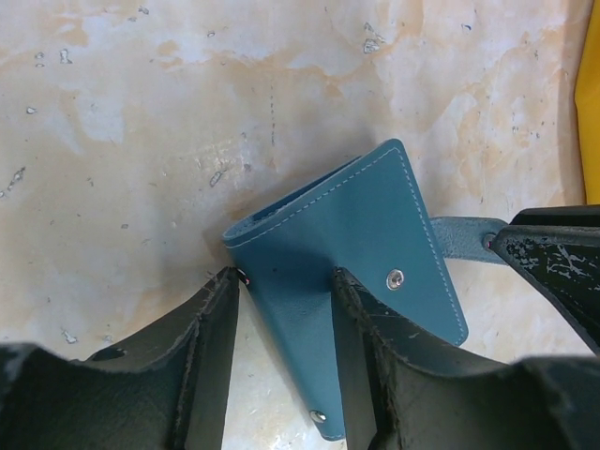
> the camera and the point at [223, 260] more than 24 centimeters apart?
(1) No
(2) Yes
(1)
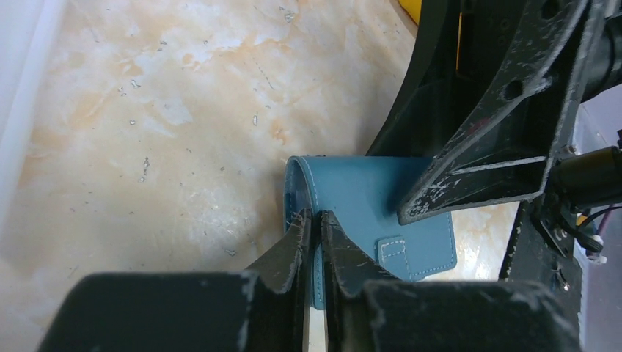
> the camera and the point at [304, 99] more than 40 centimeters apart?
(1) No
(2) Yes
(1)
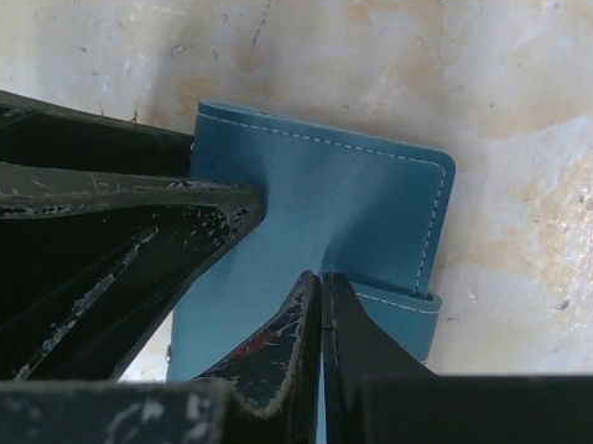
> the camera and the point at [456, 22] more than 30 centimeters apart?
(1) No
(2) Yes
(1)
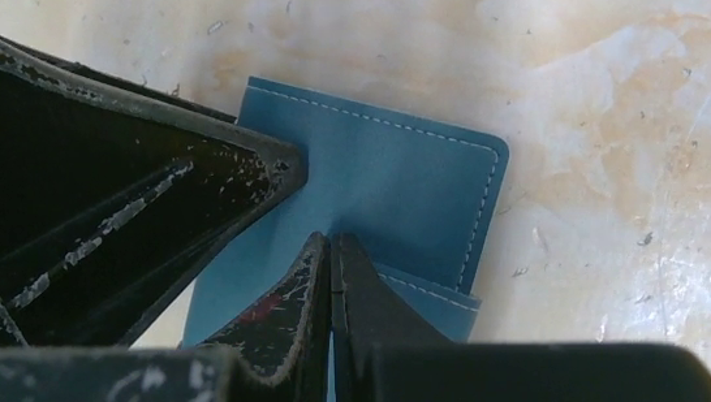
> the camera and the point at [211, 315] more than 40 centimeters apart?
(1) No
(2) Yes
(1)
